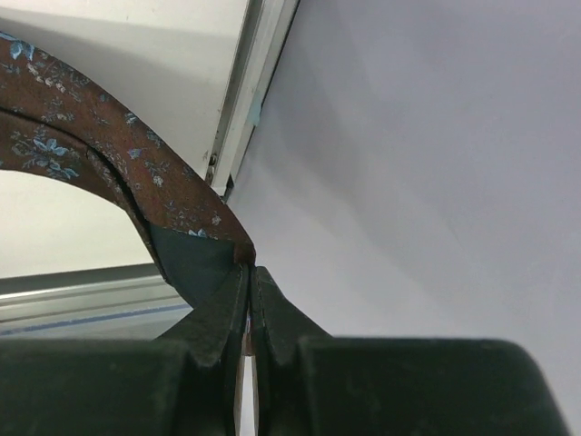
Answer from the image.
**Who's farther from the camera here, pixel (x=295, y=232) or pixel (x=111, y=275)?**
Pixel (x=111, y=275).

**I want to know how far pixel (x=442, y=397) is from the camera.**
About 0.031 m.

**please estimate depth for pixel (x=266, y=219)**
About 0.259 m.

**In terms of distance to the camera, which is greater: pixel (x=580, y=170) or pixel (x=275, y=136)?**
Pixel (x=275, y=136).

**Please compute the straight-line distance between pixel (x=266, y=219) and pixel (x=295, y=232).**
About 0.033 m.

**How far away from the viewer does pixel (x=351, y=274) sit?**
About 0.191 m.

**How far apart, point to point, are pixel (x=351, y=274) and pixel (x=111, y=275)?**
About 0.193 m.

